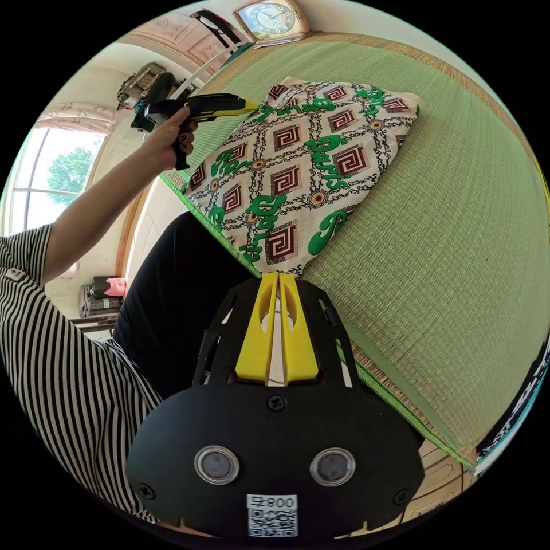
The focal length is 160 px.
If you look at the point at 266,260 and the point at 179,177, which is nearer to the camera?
the point at 266,260

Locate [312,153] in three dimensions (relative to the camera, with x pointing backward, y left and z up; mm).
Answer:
(-182, -48, 175)

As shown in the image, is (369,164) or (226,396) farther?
(369,164)

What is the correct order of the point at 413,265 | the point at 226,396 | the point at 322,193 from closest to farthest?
the point at 226,396 < the point at 413,265 < the point at 322,193

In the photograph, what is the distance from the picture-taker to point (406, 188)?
13.1 cm

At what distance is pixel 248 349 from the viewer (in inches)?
2.66

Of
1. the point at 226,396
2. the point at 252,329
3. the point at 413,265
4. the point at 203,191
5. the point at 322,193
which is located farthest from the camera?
the point at 203,191

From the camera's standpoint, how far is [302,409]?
0.042 metres

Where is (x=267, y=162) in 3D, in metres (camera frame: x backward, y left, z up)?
(-0.209, 0.015, 0.178)

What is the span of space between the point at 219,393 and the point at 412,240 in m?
0.201

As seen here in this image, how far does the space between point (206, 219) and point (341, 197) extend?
216 millimetres

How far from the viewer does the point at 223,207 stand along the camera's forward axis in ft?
0.778

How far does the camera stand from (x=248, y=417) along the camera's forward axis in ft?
0.129

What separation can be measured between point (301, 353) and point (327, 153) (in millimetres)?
235

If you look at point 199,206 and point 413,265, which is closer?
point 413,265

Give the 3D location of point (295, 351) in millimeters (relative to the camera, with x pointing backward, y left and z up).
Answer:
(-68, -8, -32)

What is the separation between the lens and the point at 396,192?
0.138m

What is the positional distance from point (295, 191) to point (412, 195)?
0.145 metres

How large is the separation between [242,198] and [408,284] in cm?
24.4

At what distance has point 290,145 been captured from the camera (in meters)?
0.194

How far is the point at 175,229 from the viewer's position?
279 millimetres

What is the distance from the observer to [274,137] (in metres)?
0.201

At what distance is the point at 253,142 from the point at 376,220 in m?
0.235
